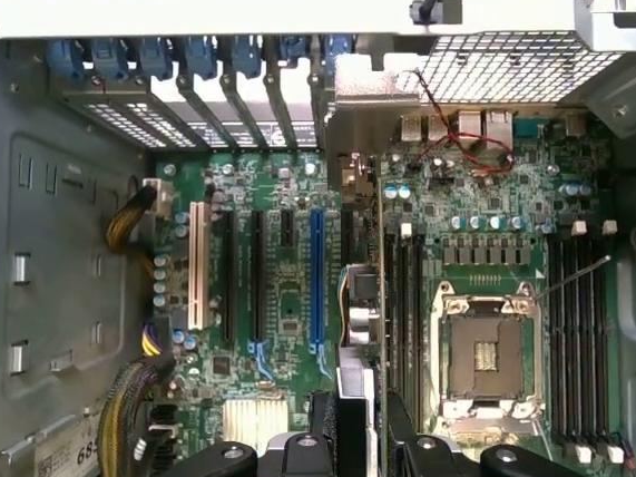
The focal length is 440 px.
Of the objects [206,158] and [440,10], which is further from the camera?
[206,158]

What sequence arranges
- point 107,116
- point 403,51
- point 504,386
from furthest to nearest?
point 504,386 > point 107,116 > point 403,51

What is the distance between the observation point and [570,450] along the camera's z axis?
0.279 meters

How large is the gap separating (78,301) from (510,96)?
0.273 meters

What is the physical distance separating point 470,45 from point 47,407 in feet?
0.828

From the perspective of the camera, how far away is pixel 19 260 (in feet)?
0.618

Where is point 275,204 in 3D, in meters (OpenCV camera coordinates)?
(-0.030, -0.024, 0.311)

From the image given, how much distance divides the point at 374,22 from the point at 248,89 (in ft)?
0.240

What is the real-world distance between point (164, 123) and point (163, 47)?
6.6 cm

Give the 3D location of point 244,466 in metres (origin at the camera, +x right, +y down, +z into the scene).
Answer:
(-0.015, 0.046, 0.088)

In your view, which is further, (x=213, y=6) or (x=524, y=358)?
(x=524, y=358)

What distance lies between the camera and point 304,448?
3.75 inches

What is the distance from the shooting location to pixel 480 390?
0.296 m

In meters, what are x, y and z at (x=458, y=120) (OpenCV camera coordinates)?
(0.090, -0.076, 0.281)

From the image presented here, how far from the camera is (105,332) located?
10.24 inches

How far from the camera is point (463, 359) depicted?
0.976 ft

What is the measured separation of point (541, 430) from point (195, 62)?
0.309 meters

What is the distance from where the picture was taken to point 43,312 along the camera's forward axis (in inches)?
8.10

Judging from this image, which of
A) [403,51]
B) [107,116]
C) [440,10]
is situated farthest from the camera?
[107,116]

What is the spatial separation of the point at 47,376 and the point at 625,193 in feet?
1.178

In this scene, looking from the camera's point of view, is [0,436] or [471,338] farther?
[471,338]

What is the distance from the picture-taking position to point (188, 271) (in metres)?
0.309

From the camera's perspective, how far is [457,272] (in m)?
0.303
